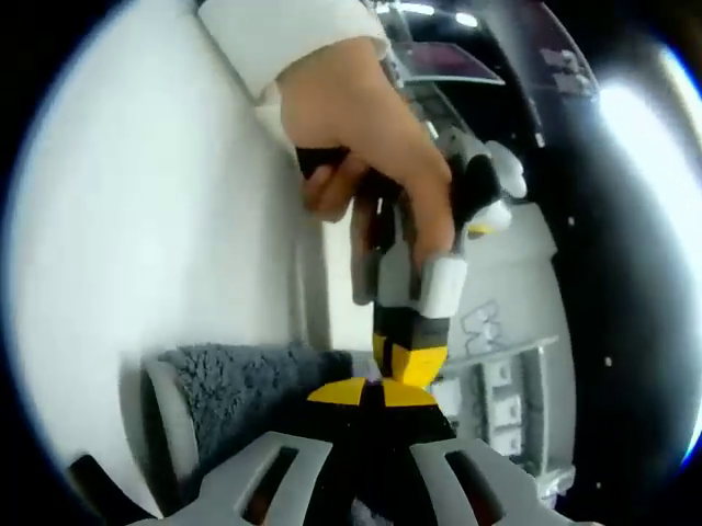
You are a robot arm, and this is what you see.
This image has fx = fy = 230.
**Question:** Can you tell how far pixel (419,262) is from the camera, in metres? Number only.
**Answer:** 0.115

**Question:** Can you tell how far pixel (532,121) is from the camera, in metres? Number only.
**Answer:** 0.355

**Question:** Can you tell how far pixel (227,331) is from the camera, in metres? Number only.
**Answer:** 0.077

